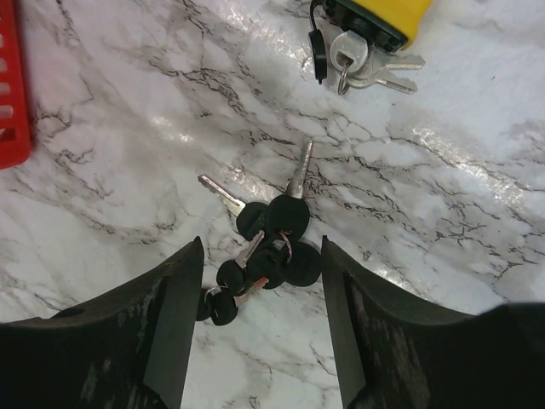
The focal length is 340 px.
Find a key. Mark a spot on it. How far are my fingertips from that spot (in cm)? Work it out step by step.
Where the fingertips would meet: pixel (261, 250), depth ≈ 14.9 cm
Key: pixel (249, 213), depth ≈ 21.3 cm
Ahead = object depth - fingertip depth = 21.3 - 14.9 = 6.4 cm
Right of the fingertips ≈ -1.0 cm
Down from the fingertips ≈ -1.5 cm
Straight-line distance = √(ahead² + right² + down²) = √(6.4² + (-1.0)² + (-1.5)²) = 6.6 cm
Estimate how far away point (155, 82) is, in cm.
21.1
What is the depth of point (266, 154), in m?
0.20
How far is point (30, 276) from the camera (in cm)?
28.5
